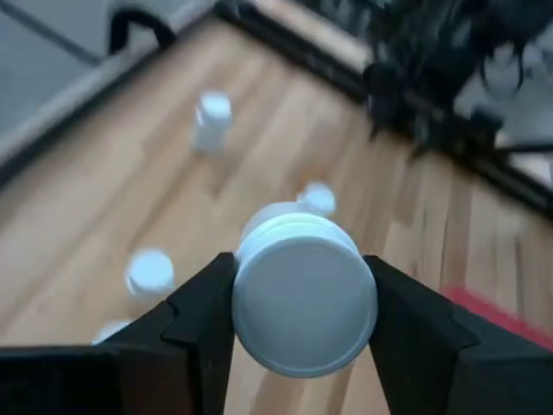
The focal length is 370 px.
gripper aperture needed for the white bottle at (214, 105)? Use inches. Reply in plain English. I'd say 1.6 inches.
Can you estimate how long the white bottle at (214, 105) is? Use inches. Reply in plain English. around 2.9 inches
